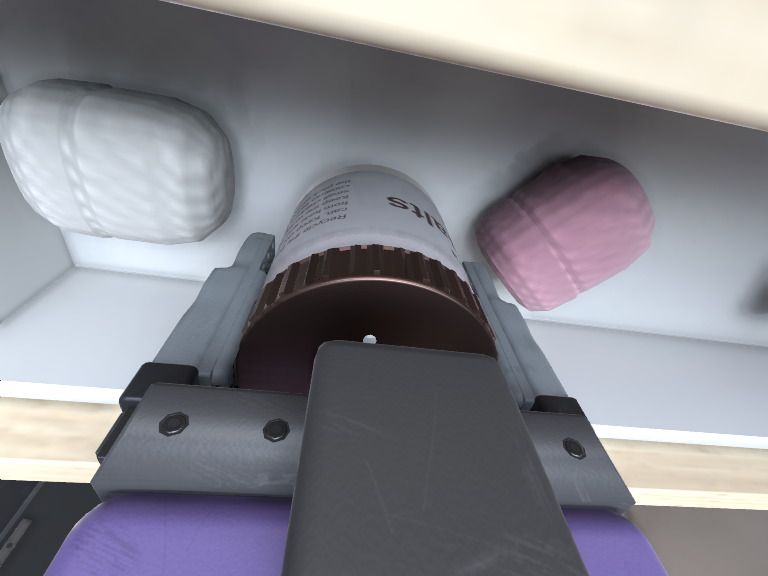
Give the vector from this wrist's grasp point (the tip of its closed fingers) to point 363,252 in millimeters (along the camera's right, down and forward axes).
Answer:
(2, -4, -62)

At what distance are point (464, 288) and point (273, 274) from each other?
0.059m

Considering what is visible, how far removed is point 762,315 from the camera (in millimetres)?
290

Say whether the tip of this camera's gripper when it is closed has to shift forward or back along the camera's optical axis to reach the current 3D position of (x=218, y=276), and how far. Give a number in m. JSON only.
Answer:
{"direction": "back", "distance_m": 0.045}

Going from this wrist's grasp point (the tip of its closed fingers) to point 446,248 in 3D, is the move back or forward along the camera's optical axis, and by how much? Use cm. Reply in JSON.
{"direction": "back", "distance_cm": 4.0}

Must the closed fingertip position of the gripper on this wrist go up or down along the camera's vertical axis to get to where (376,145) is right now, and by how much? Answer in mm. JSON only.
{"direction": "up", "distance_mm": 76}

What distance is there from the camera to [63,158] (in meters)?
0.142

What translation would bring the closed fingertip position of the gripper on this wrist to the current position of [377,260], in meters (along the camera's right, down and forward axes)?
(0.006, -0.001, -0.068)

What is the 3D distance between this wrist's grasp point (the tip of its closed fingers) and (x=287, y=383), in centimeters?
6.7

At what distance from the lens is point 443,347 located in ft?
0.326

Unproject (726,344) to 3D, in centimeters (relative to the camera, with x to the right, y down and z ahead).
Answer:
(29.9, 4.9, 30.3)

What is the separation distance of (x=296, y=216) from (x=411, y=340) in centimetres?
7.6

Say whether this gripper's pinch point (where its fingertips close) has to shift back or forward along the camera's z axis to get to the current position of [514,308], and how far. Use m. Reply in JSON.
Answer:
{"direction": "back", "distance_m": 0.028}

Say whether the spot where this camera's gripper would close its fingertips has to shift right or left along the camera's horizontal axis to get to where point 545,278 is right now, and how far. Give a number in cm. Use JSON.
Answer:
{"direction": "right", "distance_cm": 9.4}

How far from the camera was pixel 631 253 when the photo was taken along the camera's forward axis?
0.182 meters

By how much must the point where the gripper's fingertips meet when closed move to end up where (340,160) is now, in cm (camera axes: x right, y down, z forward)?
(-1.8, -6.9, 4.6)

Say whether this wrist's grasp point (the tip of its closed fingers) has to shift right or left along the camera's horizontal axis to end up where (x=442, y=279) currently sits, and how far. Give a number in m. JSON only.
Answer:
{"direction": "right", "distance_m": 0.023}

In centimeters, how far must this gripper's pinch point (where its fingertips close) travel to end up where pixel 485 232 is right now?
8.2

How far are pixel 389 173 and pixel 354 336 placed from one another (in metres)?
0.090

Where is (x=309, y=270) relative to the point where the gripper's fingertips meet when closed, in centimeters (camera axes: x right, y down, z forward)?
(-1.2, 0.2, -6.7)
